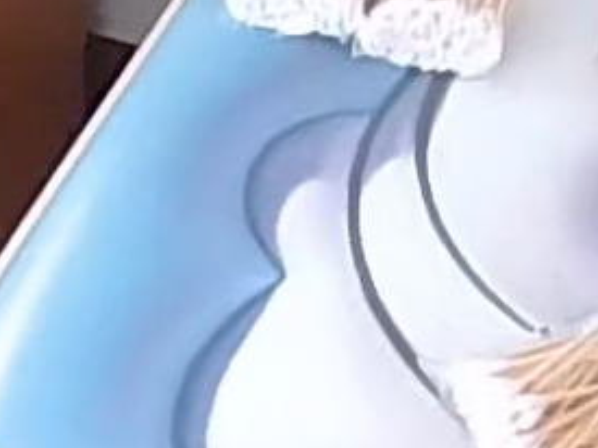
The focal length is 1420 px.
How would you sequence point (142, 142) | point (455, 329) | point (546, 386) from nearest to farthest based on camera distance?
point (546, 386), point (455, 329), point (142, 142)

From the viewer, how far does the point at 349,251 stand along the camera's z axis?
1.819 ft

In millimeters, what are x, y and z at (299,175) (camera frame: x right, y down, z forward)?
(0, -20, 582)

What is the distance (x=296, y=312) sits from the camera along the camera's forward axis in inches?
21.08

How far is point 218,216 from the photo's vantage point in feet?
1.859

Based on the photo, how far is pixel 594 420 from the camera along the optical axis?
0.480 m

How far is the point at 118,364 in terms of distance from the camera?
1.695 feet

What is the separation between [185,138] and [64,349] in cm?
11.8

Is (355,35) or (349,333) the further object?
(355,35)

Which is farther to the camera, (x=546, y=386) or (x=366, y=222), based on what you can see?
(x=366, y=222)

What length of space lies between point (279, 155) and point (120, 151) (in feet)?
0.217

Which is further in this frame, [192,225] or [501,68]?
[501,68]

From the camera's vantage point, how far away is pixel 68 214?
56.5cm

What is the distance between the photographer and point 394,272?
0.548m

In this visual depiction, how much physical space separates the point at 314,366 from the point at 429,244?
0.238ft

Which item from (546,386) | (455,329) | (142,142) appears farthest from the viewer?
(142,142)

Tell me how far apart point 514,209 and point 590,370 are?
10.0 cm

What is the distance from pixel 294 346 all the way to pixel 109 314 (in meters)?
0.071

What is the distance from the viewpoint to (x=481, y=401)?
1.582 feet

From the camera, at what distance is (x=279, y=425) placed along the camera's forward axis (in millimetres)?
504

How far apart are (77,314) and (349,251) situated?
0.108 m

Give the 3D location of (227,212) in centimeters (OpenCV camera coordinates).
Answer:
(-2.9, -0.5, 56.7)

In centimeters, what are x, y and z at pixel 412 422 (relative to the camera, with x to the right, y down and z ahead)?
(4.0, 7.0, 50.3)
